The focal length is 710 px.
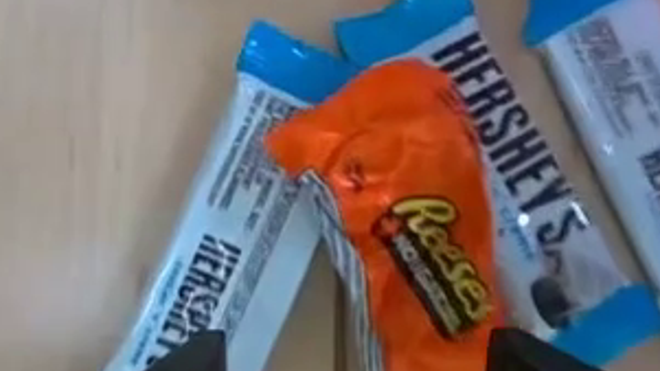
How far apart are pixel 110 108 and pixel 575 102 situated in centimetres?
10.5

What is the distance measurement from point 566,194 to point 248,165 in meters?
0.072

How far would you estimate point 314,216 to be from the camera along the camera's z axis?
154mm

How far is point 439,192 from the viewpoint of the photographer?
14.7 cm

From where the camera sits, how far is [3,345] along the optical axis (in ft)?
0.478

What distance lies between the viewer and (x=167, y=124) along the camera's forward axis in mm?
159

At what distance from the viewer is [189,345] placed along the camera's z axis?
0.094 metres

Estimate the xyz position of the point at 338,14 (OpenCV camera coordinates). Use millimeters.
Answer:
(2, -39, 170)

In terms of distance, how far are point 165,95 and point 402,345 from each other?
7.5 cm

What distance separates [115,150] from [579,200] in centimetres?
10.4

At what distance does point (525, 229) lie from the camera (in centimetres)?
16.0

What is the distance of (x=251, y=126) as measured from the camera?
6.07 inches

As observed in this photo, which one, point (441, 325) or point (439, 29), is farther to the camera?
point (439, 29)

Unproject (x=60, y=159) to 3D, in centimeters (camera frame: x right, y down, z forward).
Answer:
(-5.9, -0.6, 15.4)

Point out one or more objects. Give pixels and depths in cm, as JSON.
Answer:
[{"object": "orange candy", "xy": [404, 284], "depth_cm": 14.3}]

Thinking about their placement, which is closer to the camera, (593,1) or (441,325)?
(441,325)

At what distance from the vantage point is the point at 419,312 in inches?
5.60
